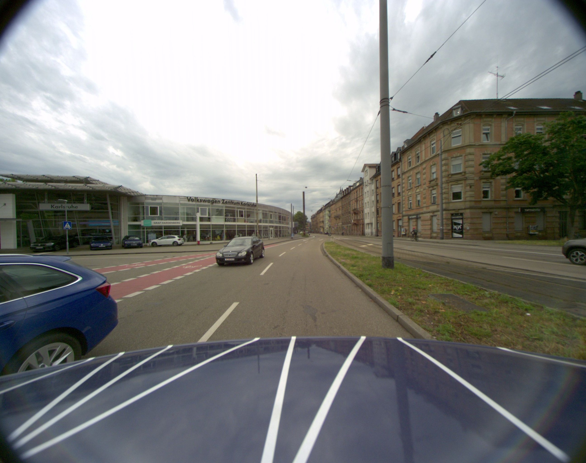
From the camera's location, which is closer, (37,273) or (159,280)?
(37,273)

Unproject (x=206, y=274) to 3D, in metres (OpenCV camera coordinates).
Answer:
(-3.73, 1.75, 8.81)

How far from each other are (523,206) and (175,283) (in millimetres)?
37135

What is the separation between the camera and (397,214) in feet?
129

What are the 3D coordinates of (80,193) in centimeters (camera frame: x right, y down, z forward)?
(-2610, -497, 2517)

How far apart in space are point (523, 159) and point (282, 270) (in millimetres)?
24829

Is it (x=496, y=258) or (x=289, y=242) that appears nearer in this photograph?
(x=496, y=258)

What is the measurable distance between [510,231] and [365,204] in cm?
3162

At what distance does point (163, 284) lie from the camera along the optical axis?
24.0 feet

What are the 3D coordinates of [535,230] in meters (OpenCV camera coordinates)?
(29.32, -0.34, 25.04)

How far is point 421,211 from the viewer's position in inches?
1269

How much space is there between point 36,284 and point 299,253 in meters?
14.1

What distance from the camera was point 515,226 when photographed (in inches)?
1001

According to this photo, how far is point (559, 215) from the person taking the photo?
2555 cm

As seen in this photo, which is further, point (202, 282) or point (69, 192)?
point (69, 192)

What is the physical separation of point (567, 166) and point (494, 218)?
35.2 feet

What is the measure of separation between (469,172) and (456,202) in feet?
12.1

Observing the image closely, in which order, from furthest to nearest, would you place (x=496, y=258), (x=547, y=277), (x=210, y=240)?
(x=210, y=240)
(x=496, y=258)
(x=547, y=277)

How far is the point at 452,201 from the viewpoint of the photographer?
86.2 feet

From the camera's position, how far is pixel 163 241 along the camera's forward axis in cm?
2704

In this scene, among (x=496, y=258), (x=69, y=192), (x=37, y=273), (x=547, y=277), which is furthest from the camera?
(x=69, y=192)

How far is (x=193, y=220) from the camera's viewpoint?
31.4 m

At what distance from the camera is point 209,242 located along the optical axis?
107 feet
